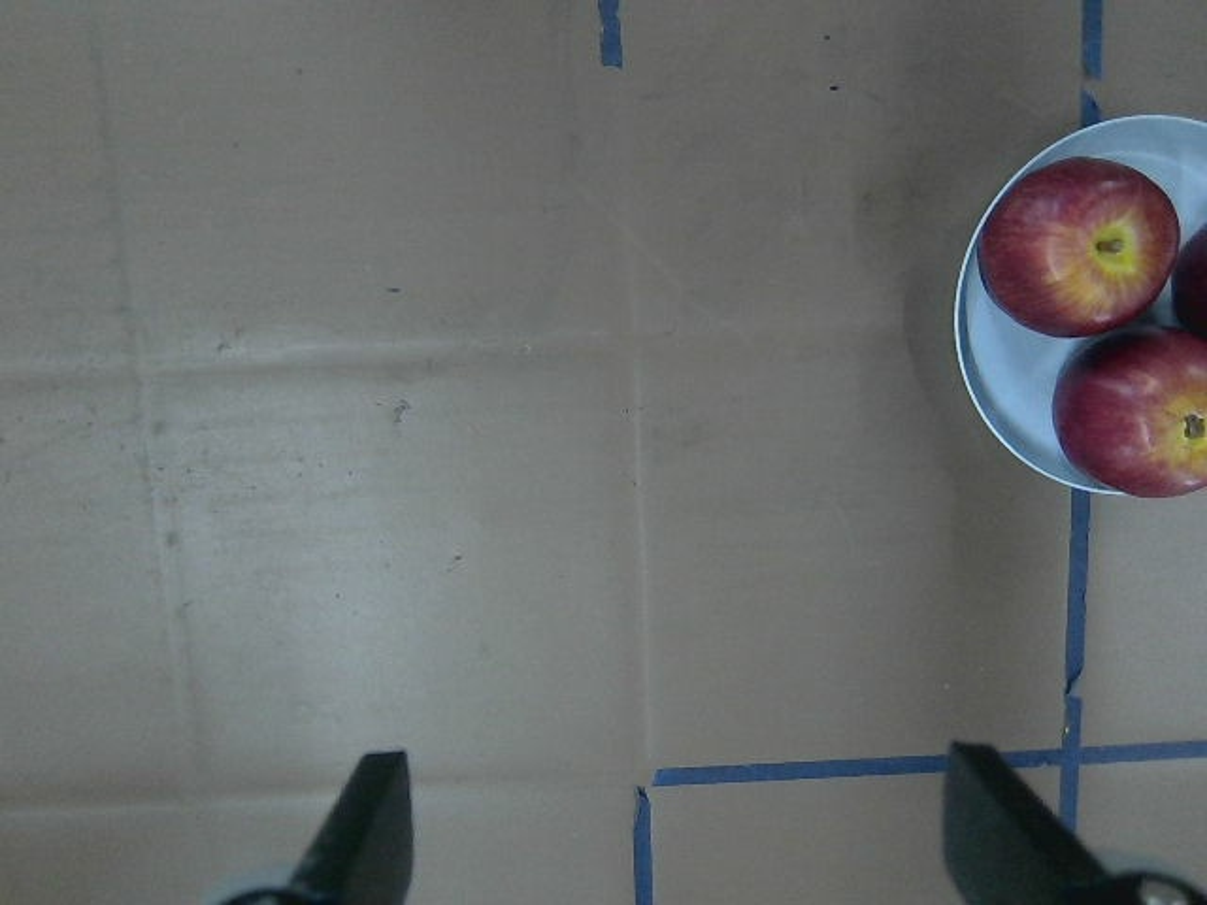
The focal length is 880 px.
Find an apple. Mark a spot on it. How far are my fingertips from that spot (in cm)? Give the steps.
Where the fingertips would meet: at (672, 770), depth: about 16.0 cm
Apple: at (1079, 240), depth: about 36.8 cm
Forward = object depth - fingertip depth = 36.8 - 16.0 = 20.8 cm
Right of the fingertips: about 18.8 cm
Down from the fingertips: about -14.9 cm
Straight-line distance = sqrt(forward^2 + right^2 + down^2) = sqrt(20.8^2 + 18.8^2 + (-14.9)^2) = 31.8 cm
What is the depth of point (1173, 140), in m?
0.42
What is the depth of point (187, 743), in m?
0.47
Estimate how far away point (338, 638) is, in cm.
46.6
